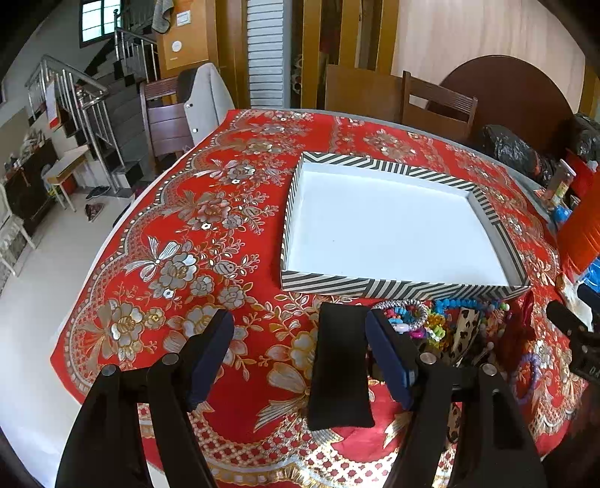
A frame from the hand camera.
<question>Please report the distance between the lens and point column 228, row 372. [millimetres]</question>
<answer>Approximately 172 millimeters.</answer>
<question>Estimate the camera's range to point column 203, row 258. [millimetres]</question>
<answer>Approximately 249 millimeters.</answer>
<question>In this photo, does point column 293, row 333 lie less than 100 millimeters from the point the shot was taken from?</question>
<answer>No.</answer>
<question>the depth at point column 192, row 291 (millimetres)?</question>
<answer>Approximately 221 millimeters.</answer>
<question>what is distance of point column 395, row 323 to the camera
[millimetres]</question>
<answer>Approximately 173 millimeters.</answer>
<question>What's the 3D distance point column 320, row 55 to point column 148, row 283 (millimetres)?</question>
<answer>Approximately 1158 millimeters.</answer>
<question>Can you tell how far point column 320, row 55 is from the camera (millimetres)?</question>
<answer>Approximately 798 millimeters.</answer>
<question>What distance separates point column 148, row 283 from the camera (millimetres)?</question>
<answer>Approximately 222 millimeters.</answer>
